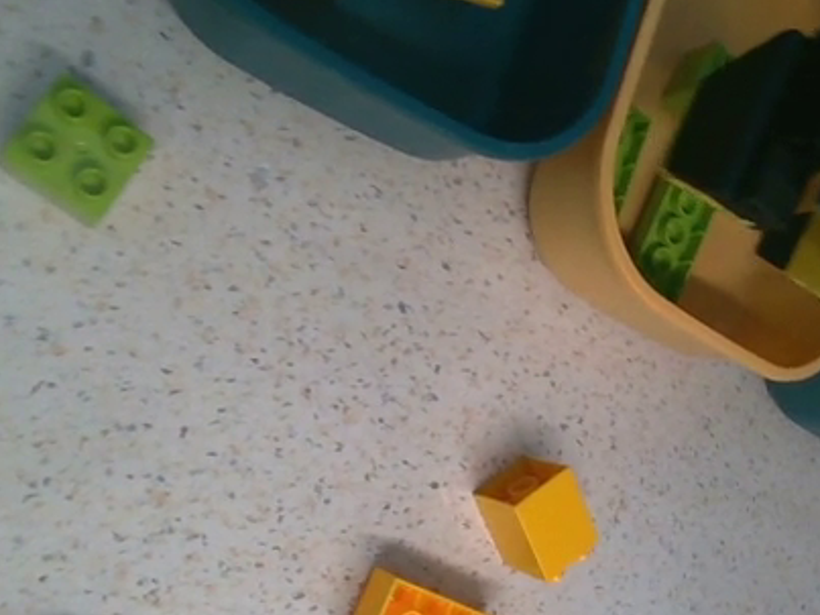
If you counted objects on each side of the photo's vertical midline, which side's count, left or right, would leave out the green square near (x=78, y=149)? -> Right.
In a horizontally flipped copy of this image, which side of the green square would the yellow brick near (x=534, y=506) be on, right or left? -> Left.
